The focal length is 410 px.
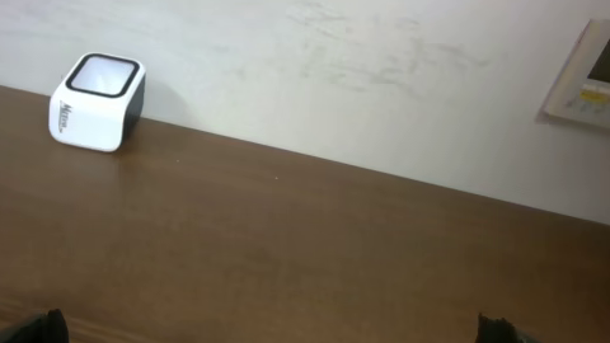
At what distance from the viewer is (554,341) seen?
39.7 cm

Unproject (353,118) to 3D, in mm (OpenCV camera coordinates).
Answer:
(69, -76, 616)

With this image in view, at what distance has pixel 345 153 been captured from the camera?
64.0 cm

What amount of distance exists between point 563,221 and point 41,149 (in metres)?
0.733

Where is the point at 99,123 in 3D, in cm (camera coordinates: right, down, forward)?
(-24.7, -5.8, 47.5)

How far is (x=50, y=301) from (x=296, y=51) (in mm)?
431

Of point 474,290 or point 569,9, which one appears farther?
point 569,9

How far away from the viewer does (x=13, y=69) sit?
23.14 inches

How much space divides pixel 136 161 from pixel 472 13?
0.463 m

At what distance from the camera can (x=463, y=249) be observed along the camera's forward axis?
0.504m

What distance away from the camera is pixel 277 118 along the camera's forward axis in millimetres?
618

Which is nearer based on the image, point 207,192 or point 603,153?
point 207,192

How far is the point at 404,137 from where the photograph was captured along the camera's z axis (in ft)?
2.062

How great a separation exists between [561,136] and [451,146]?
14.8 centimetres

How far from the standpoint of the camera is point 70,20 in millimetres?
559

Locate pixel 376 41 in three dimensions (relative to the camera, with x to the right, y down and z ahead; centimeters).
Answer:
(9.4, -17.3, 57.0)

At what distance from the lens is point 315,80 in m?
0.593

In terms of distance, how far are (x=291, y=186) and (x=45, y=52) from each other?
0.417 meters

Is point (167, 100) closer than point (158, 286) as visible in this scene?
No

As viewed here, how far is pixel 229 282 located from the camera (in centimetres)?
34.9

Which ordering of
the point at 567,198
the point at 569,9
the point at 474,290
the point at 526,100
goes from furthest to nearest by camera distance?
1. the point at 567,198
2. the point at 526,100
3. the point at 569,9
4. the point at 474,290

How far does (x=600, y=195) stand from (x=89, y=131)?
2.402 ft

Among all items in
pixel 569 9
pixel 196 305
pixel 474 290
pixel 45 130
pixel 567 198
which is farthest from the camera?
pixel 567 198
